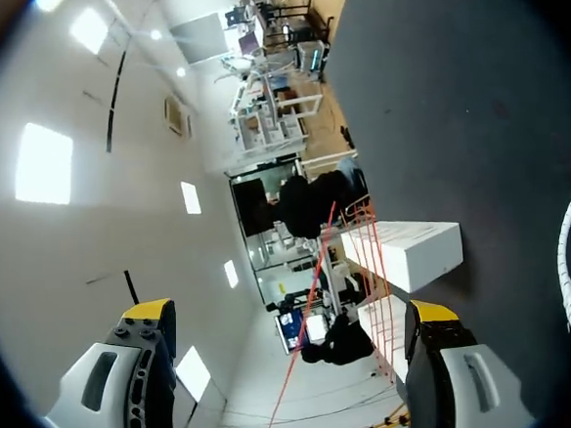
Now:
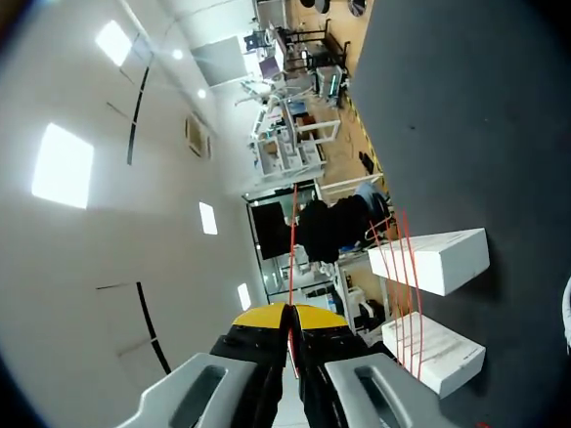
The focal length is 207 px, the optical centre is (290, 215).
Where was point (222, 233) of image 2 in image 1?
[206, 211]
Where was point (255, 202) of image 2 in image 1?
[238, 178]
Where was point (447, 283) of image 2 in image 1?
[413, 281]
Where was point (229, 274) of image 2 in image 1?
[213, 252]
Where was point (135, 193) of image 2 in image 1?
[116, 180]
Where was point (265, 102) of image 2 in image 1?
[245, 77]
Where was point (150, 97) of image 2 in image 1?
[127, 81]
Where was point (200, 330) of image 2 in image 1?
[190, 311]
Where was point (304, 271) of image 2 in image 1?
[288, 246]
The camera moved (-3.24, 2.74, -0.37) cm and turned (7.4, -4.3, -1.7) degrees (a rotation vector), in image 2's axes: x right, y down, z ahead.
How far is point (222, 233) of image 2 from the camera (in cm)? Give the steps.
Match in image 1: (206, 211)
Lens distortion: small
With the camera's turn undone = (206, 211) rotated by (-7.4, 4.3, 1.7) degrees = (223, 235)
Parallax in y = 235 − 233 = 2 px, too small to triangulate
Depth ≈ 432.5 cm
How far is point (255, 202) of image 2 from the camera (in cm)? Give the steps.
Match in image 1: (238, 178)
Lens distortion: small
With the camera's turn undone = (238, 178) rotated by (-7.4, 4.3, 1.7) degrees = (256, 204)
Parallax in y = 204 − 202 = 2 px, too small to triangulate
Depth ≈ 599.8 cm
